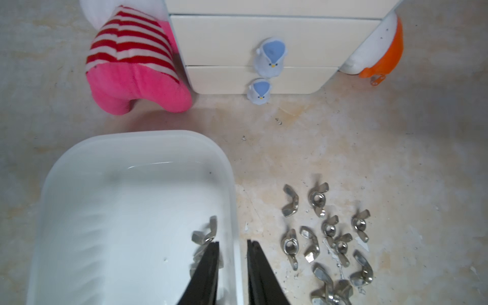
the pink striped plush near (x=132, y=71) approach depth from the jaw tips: 11.5cm
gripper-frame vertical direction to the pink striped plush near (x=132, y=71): Up
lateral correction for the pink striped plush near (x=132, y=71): Left
